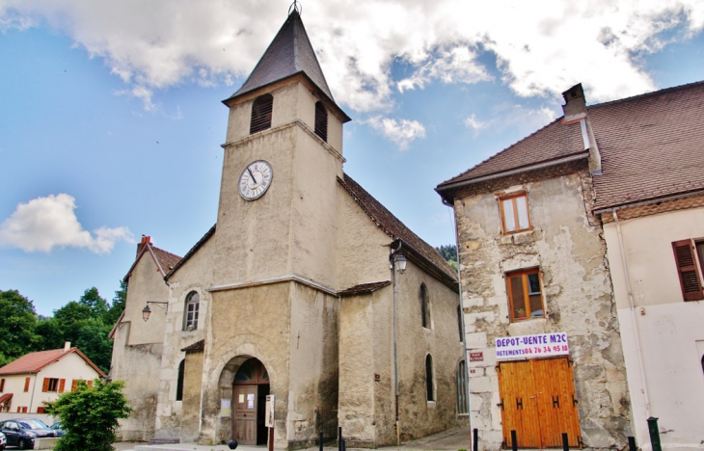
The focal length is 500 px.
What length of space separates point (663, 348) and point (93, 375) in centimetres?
4441

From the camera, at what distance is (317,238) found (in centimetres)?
1822

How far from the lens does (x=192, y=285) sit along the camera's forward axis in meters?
21.5

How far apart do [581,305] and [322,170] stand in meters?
10.7

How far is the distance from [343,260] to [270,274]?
3306 mm

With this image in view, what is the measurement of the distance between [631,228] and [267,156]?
39.9ft

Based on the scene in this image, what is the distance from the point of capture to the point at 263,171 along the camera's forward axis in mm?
18625

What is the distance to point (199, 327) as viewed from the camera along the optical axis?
20.6 m

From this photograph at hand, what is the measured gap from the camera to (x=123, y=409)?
1480cm

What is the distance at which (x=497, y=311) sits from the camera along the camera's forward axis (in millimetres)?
13477

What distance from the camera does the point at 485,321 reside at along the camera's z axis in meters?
13.6

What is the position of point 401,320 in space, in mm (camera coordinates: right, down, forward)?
(1763, 3372, 17906)

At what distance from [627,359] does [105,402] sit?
13.7 m

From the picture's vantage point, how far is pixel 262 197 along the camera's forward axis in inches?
715

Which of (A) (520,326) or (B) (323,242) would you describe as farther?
(B) (323,242)

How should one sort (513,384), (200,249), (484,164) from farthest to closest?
(200,249) > (484,164) > (513,384)

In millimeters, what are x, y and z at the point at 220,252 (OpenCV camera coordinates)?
(-4763, 960, 18250)

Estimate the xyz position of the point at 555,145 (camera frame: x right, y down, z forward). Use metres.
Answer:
(5.85, -2.32, 14.54)

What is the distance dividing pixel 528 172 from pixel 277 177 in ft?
28.3

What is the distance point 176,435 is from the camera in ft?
63.8

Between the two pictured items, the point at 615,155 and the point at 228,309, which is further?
the point at 228,309

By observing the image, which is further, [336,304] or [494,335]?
[336,304]

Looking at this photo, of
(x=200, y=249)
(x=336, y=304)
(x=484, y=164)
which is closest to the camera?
(x=484, y=164)
